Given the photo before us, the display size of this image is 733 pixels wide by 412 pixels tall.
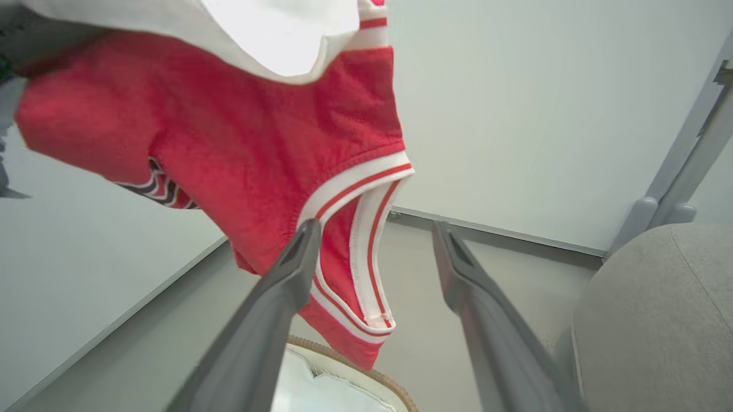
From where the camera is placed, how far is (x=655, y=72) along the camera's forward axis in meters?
0.452

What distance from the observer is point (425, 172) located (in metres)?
0.728

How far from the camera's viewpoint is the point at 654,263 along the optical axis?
1.047 feet

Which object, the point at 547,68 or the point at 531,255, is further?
the point at 531,255

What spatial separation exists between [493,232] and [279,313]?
754mm

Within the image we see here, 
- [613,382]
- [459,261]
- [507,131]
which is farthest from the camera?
[507,131]

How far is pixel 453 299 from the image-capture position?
85 mm

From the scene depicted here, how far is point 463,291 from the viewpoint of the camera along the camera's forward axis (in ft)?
0.256

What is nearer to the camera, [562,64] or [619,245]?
[562,64]

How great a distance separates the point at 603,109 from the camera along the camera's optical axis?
1.672 ft

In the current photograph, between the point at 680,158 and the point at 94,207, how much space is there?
1.067 metres

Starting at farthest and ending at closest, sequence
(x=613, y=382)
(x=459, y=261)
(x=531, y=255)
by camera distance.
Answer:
1. (x=531, y=255)
2. (x=613, y=382)
3. (x=459, y=261)

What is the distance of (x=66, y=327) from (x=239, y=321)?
26.24 inches

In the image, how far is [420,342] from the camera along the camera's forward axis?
56.4 centimetres

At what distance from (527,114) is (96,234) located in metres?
0.847

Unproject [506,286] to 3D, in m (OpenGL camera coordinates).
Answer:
(0.332, -0.194, -0.659)

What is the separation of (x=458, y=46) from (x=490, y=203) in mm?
367

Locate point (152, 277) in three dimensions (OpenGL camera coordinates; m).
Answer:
(-0.460, -0.158, -0.597)

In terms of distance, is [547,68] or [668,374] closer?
[668,374]

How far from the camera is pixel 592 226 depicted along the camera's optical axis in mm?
625

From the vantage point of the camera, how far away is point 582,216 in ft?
2.042

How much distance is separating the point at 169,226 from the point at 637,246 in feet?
2.714

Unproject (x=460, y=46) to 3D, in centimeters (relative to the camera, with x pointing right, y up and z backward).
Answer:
(18.9, 31.3, -55.2)
